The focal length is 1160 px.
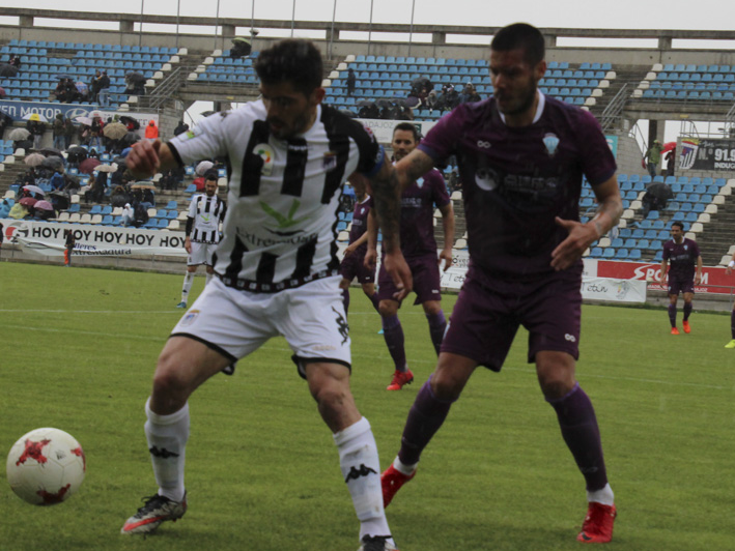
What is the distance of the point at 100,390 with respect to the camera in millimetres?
8782

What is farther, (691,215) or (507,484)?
(691,215)

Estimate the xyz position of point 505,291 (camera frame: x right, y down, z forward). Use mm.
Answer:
(639, 75, 5367)

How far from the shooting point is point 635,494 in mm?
6044

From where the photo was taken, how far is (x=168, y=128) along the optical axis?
1845 inches

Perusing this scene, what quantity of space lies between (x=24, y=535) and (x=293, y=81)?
205 centimetres

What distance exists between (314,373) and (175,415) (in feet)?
2.00

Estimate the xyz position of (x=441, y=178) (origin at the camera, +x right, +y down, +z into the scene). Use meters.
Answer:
(0.70, -0.93, 11.06)

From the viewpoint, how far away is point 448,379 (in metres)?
5.37

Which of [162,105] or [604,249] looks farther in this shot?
[162,105]

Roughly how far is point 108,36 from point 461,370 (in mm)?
50345

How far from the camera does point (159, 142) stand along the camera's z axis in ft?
14.4

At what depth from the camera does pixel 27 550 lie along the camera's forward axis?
4266 mm

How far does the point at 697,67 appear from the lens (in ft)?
148

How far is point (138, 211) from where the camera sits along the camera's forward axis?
39349mm

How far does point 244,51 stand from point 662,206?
19732mm

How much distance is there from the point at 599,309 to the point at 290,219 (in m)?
25.3

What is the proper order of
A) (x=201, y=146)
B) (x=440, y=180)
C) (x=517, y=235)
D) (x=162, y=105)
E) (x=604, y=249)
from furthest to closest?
(x=162, y=105), (x=604, y=249), (x=440, y=180), (x=517, y=235), (x=201, y=146)

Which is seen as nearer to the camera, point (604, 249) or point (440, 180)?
point (440, 180)

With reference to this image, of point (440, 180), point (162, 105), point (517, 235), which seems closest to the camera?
point (517, 235)

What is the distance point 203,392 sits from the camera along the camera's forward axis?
9162mm

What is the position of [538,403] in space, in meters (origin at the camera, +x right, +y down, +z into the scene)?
(1.43, 1.07, 9.69)

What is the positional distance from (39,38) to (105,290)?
33.5 meters
